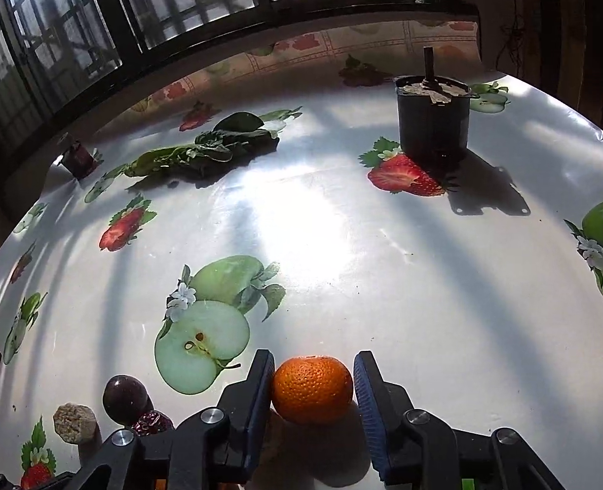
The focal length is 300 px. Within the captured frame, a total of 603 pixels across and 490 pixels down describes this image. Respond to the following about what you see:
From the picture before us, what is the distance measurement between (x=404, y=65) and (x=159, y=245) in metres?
0.416

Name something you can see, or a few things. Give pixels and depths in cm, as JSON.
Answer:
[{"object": "small orange", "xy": [314, 389], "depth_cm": 9.8}]

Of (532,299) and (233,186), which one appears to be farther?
(233,186)

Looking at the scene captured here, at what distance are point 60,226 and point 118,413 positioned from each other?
36.9 centimetres

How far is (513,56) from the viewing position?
2.641 ft

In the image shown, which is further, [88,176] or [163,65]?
[163,65]

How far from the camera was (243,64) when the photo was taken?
0.430 meters

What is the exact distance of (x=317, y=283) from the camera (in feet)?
0.529

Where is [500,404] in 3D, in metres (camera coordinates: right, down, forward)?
(0.083, 0.064, 0.092)

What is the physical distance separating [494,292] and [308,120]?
26.6cm

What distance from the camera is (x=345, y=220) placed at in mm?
191

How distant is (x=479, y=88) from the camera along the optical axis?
0.300m

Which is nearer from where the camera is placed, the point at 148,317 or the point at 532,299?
the point at 532,299

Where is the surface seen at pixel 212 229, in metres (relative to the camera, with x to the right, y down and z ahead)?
(-0.066, -0.012, 0.219)

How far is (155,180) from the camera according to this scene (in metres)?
0.321

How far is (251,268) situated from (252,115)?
0.205m

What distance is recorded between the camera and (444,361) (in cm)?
11.4

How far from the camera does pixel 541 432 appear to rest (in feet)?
0.252
